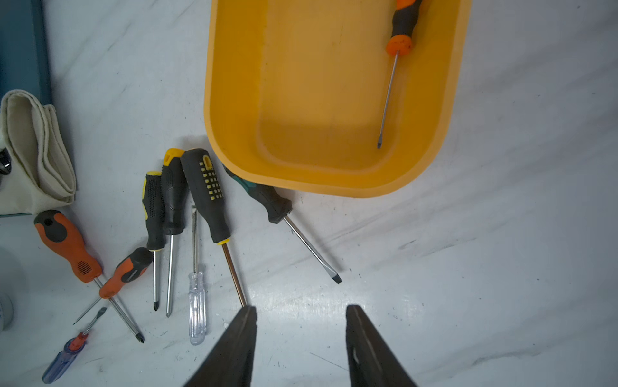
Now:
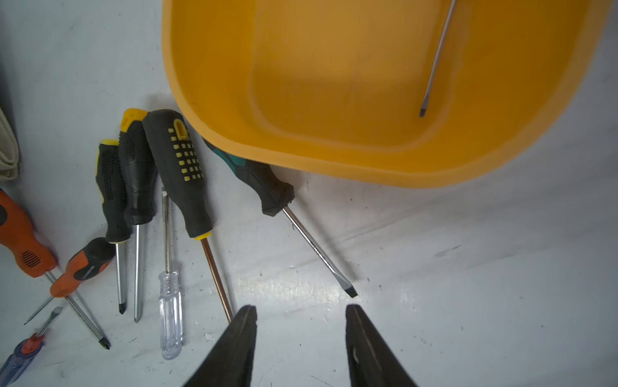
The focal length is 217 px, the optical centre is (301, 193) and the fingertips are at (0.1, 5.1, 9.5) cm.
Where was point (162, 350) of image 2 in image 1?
[189, 338]
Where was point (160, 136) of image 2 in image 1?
[193, 168]
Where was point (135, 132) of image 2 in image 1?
[175, 165]
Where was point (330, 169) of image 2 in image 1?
[318, 189]
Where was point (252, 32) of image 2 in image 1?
[259, 94]
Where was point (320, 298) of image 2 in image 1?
[315, 287]
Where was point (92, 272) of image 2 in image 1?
[135, 275]
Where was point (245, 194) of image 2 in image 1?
[255, 207]
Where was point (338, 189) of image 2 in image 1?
[324, 201]
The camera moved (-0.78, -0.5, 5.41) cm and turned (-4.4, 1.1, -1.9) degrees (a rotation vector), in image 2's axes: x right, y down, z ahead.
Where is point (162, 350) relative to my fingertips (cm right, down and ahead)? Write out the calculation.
Match in image 1: (189, 338)
Lens distortion: small
Without the rotation = (189, 338) rotated by (4.4, -1.1, 1.9) degrees = (185, 313)
Parallax in y = 313 − 350 = -37 px
Pixels from centre = 313 − 193 = 120 px
Depth = (focal length × move down − pixels from centre × move ahead) / parallax = (217 × (-0.5) − 120 × 5.41) / (-37) = (-108.5 − 649.2) / (-37) = -757.7 / (-37) = 20.5 cm
Right of the camera ≈ -13.2 cm
Down from the camera ≈ 13.9 cm
Offset = (right, down, depth) − fingertips = (-13.2, 13.9, 20.5) − (0.1, 5.1, 9.5) = (-13.3, 8.8, 11.0) cm
Would closing now pinch that exact spot? no
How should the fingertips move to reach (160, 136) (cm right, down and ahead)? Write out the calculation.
Match in image 1: (193, 168)
Lens distortion: small
Without the rotation = (193, 168) rotated by (4.4, -1.1, 1.9) degrees = (188, 147)
Parallax in x = 188 − 160 = 28 px
Pixels from centre = 188 − 301 = -113 px
Depth = (focal length × move right − pixels from centre × move ahead) / parallax = (217 × (-0.78) − (-113) × 5.41) / 28 = (-169.26 − (-611.33)) / 28 = 442.07 / 28 = 15.8 cm
Right of the camera ≈ -10.2 cm
Down from the camera ≈ -3.9 cm
Offset = (right, down, depth) − fingertips = (-10.2, -3.9, 15.8) − (0.1, 5.1, 9.5) = (-10.3, -9.0, 6.3) cm
Would closing now pinch that exact spot? no
